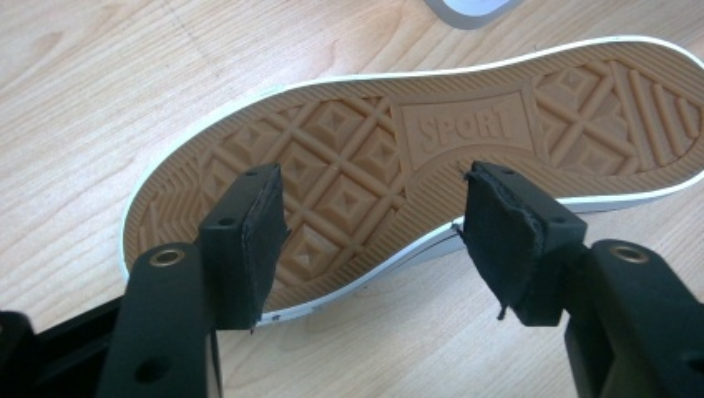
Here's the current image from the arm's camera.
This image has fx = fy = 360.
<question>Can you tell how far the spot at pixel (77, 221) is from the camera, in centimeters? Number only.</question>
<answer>18.8</answer>
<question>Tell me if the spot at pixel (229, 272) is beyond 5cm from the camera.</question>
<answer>Yes.</answer>
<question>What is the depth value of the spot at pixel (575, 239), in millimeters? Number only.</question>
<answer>76</answer>
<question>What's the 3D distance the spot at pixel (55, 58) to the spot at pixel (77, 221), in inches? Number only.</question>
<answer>3.9</answer>
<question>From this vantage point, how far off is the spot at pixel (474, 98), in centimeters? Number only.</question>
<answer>15.6</answer>
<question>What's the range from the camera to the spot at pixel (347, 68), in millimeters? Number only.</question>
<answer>218</answer>
